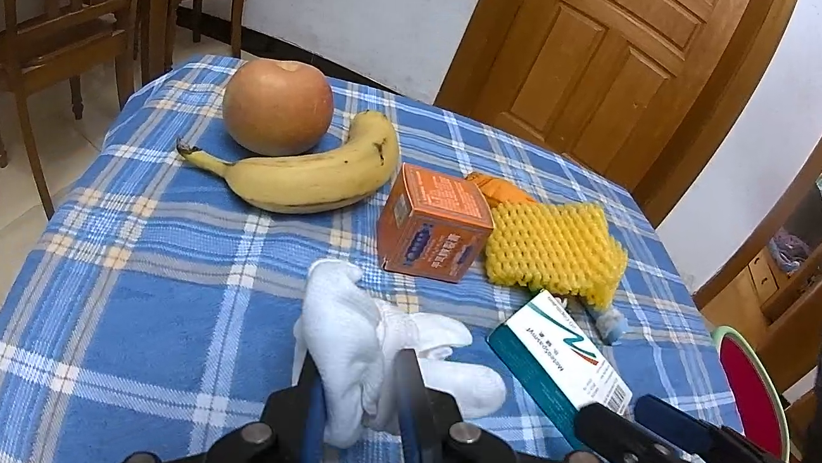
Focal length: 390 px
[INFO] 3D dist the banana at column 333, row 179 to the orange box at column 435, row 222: 6.0 cm
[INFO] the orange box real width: 5.9 cm
